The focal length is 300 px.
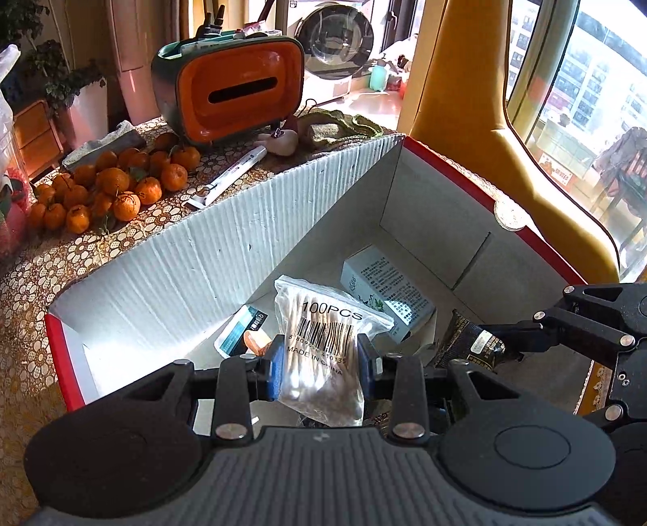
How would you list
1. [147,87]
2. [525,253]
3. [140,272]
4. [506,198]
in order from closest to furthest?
1. [140,272]
2. [525,253]
3. [506,198]
4. [147,87]

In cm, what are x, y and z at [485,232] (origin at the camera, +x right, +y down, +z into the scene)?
(12.4, -2.8, 20.3)

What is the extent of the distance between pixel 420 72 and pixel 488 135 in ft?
1.05

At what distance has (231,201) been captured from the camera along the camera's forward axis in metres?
0.16

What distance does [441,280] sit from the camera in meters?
0.27

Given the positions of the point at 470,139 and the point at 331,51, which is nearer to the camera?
the point at 470,139

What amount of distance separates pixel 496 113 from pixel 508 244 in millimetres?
431

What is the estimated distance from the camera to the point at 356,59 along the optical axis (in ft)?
5.05

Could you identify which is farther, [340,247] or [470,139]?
[470,139]

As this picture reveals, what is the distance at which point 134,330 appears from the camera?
0.535ft

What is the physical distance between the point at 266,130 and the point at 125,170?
0.663 feet

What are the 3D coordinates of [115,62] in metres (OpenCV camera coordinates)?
(-0.959, -0.970, 0.917)

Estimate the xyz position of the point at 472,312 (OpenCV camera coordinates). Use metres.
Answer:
(0.139, 0.040, 0.251)

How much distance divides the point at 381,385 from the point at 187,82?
35.4cm

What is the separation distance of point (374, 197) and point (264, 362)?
19.3cm

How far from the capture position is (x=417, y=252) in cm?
27.9

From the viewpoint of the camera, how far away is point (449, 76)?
17.73 inches

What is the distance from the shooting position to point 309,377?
0.437 feet

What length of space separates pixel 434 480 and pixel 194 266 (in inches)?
6.52

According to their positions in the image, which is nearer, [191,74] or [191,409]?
[191,409]

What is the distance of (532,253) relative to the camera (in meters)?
0.18

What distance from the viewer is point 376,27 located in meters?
1.64

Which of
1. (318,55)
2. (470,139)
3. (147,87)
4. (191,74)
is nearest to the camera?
(191,74)
